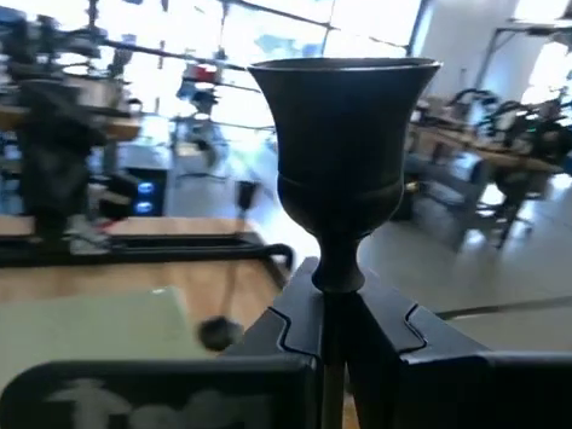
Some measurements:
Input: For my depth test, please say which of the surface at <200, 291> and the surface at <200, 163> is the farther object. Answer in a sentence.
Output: Given the surface at <200, 291> and the surface at <200, 163>, the farther one from the lens is the surface at <200, 163>.
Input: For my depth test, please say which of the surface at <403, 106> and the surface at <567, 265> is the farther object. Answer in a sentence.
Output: Given the surface at <403, 106> and the surface at <567, 265>, the farther one from the lens is the surface at <567, 265>.
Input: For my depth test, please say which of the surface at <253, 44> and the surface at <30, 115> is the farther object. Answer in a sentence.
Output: Given the surface at <253, 44> and the surface at <30, 115>, the farther one from the lens is the surface at <253, 44>.
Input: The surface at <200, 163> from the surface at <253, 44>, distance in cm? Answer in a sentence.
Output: Going straight from the surface at <200, 163> to the surface at <253, 44> covers 167.8 centimeters.
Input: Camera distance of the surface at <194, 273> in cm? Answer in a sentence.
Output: Seen from the camera, the surface at <194, 273> lies at a depth of 71.6 centimeters.
